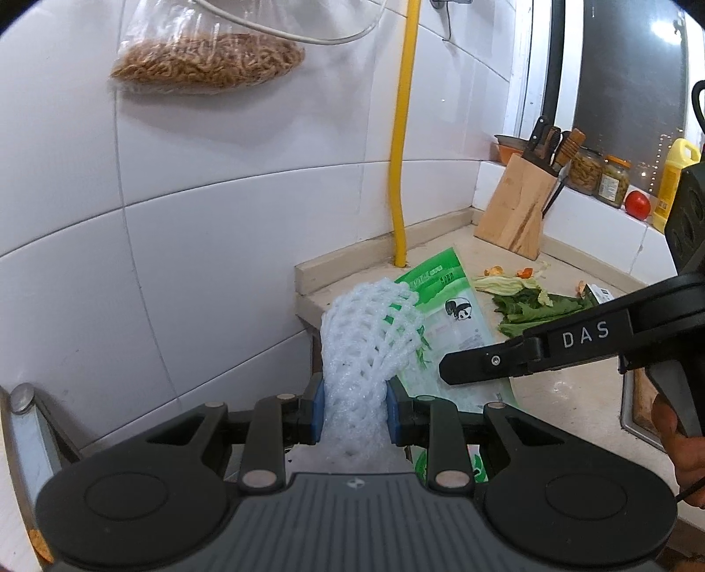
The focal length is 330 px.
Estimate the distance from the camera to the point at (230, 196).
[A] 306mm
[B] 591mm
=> [A] 306mm
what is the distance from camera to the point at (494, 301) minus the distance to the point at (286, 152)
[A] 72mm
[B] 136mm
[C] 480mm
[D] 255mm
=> [B] 136mm
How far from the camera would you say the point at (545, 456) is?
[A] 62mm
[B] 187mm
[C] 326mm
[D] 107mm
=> [A] 62mm
